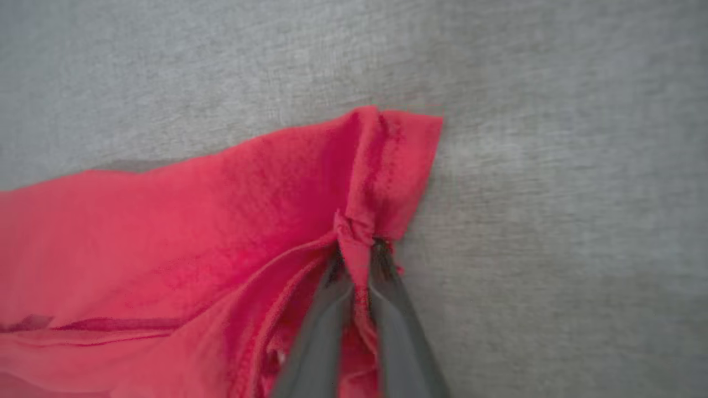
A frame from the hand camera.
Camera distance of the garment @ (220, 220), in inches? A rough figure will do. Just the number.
4
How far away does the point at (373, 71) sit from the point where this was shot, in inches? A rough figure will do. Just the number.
3
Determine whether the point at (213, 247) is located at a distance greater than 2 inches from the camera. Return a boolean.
true
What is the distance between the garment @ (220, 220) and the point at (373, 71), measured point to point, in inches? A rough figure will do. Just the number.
3
